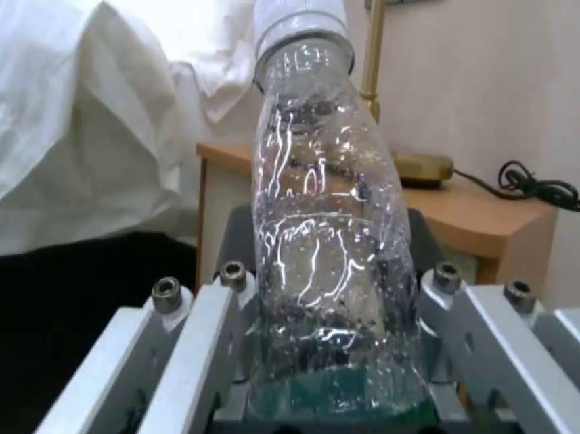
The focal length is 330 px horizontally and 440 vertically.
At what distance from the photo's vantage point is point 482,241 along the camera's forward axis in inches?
8.26

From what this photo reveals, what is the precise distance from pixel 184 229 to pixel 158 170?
12.3 cm

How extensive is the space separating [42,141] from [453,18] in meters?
0.65

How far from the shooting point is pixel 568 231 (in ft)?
1.65

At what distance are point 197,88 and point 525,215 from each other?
481 mm

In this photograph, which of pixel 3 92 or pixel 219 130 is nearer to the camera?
pixel 3 92

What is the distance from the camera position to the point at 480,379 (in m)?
0.07

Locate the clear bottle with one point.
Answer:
(325, 234)

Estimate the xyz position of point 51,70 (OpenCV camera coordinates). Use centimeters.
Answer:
(-22.1, -10.2, 30.4)

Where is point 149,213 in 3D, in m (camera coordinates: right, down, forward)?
(-0.177, -0.004, 0.418)

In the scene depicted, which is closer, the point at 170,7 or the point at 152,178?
the point at 152,178

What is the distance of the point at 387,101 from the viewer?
0.69m

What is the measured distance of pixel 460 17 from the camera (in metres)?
0.59

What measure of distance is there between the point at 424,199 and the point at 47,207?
38.3 centimetres

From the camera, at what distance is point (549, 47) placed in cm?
50.7

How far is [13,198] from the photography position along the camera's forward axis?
329 millimetres

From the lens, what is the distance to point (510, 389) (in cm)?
6.2

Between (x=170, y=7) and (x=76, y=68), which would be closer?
(x=76, y=68)
